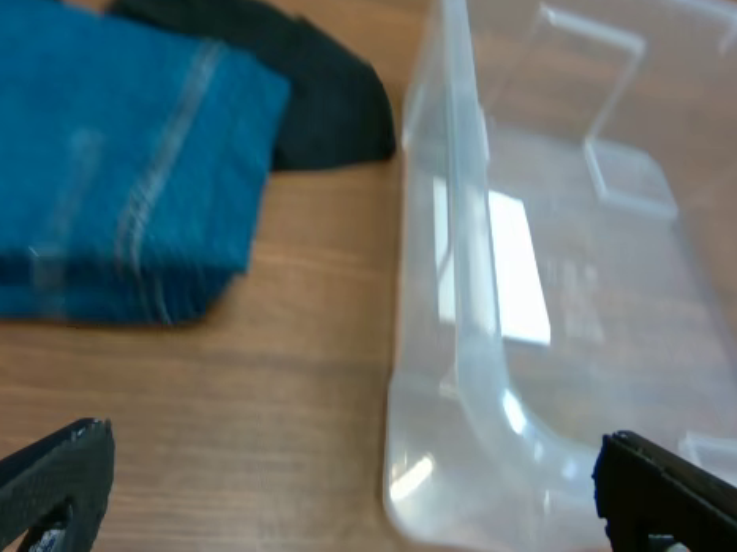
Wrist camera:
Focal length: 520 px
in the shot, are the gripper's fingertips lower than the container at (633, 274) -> yes
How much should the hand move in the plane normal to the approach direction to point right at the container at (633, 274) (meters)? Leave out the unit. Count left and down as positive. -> (-0.197, 0.094)
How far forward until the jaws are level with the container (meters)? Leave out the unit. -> 0.259
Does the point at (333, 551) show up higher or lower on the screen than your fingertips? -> lower
